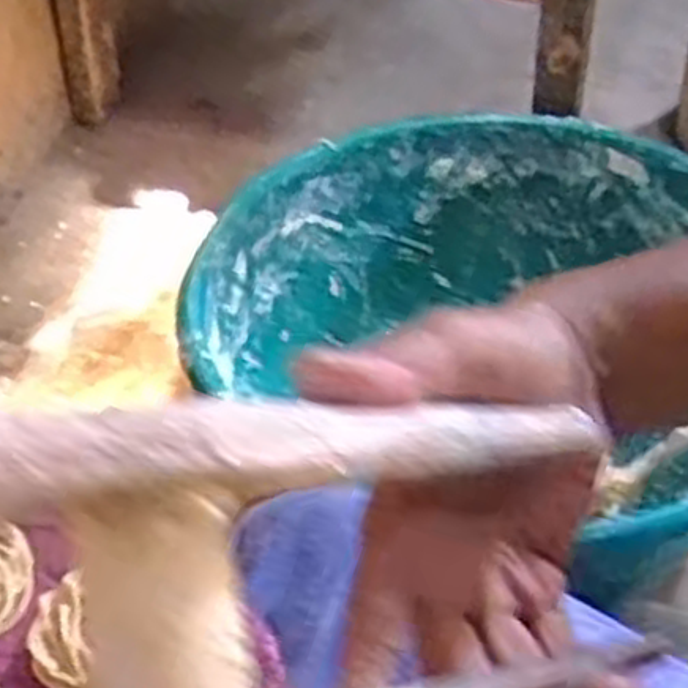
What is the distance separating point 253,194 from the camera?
860mm

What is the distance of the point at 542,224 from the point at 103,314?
1.284 feet

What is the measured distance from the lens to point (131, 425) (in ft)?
0.734

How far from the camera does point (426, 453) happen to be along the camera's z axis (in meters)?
0.286

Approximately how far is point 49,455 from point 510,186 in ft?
2.574

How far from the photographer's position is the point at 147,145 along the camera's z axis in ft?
4.034

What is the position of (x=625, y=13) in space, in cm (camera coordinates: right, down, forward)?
(35.8, -41.6, 147.1)

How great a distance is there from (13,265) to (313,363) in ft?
2.803

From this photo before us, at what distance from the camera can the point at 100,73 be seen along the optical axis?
3.958ft

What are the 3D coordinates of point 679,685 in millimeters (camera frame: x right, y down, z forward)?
(159, 162, 525)

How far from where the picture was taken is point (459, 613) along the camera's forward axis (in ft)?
1.087

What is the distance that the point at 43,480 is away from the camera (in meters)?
0.212

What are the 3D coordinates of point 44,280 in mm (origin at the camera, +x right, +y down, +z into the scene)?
(-268, -56, 1066)

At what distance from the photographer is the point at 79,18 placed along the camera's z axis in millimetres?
1163

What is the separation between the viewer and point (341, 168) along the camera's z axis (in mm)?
921

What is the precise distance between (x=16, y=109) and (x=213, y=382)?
52.3 cm

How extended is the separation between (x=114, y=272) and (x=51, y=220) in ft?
0.318
